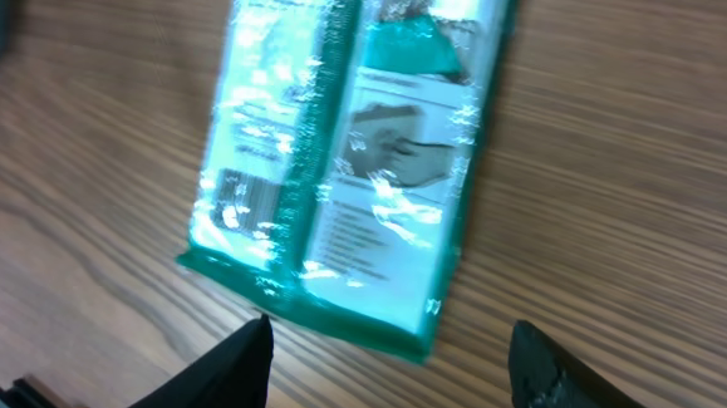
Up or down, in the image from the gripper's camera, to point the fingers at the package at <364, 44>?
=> up
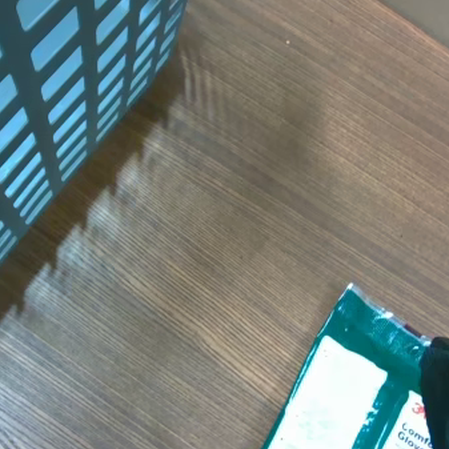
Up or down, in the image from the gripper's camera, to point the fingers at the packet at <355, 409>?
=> down
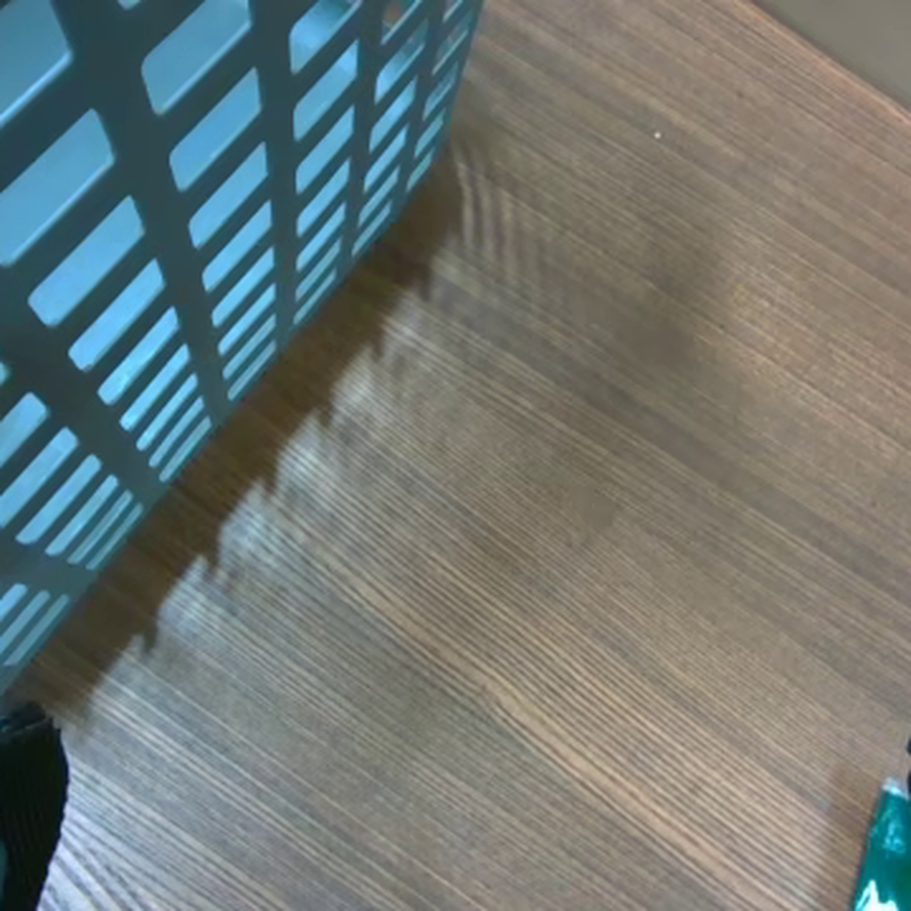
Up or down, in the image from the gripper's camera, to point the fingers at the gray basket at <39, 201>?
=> up
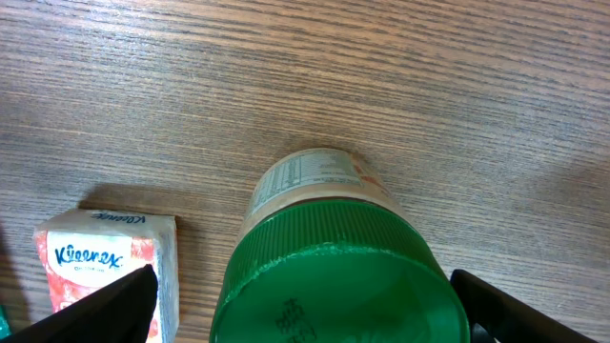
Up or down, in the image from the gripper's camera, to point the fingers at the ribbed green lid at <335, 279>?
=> up
